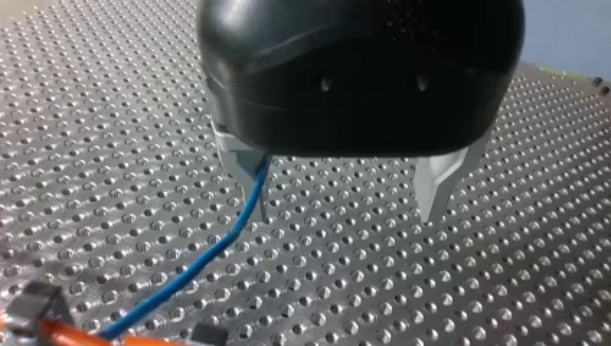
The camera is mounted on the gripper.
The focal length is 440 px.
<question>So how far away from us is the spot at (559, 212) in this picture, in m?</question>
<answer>I'd say 0.387 m.</answer>
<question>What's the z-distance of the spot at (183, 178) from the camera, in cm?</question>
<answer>34.0 cm, roughly.</answer>
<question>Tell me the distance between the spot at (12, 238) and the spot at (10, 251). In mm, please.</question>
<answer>Around 11 mm.</answer>
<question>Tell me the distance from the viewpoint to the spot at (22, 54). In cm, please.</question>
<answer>44.0 cm, roughly.</answer>
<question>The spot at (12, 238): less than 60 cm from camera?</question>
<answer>yes</answer>
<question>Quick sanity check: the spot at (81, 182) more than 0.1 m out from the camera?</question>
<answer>yes</answer>
